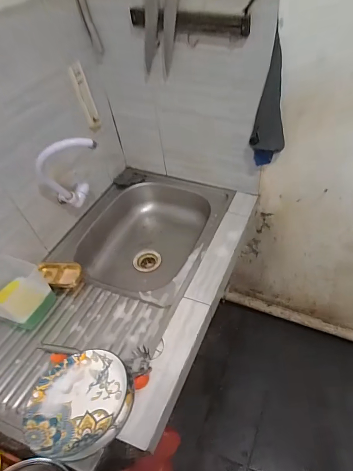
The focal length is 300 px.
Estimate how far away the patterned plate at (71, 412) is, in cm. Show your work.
Opposite edges: (78, 352), (78, 460)
Physical span ≈ 23.6 cm
Span in pixels = 460 - 352 = 108 px
Distance = focal length × physical span / span in pixels = 300 × 23.6 / 108 = 65.6 cm
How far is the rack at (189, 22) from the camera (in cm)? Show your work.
Opposite edges: (130, 19), (250, 26)
Physical span ≈ 31.6 cm
Span in pixels = √((250 - 130)² + (26 - 19)²) = 120 px
Distance = focal length × physical span / span in pixels = 300 × 31.6 / 120 = 79.0 cm
